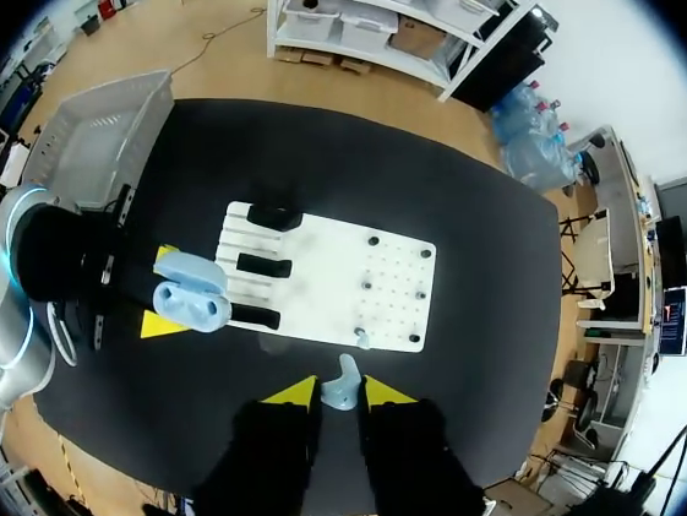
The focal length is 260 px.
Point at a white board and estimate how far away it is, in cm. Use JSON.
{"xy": [347, 284], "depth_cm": 33.2}
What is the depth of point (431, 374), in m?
0.361
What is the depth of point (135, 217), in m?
0.271
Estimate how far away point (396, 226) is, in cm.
35.9
